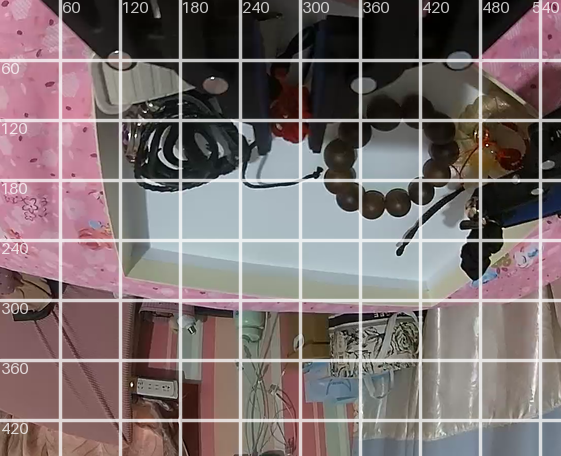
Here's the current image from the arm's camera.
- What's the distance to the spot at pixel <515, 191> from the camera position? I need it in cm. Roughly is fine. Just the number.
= 12
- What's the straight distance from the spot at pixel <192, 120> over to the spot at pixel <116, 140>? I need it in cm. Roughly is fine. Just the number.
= 6
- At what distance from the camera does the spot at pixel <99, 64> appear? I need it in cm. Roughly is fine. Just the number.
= 8
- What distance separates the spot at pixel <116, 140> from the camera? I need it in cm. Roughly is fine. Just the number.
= 15
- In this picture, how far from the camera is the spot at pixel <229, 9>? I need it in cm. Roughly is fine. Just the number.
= 11
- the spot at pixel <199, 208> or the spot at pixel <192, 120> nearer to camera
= spot at pixel <192, 120>
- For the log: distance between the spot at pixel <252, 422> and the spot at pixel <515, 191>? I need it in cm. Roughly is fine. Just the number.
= 106
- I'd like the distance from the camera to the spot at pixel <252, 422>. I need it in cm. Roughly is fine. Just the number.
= 91
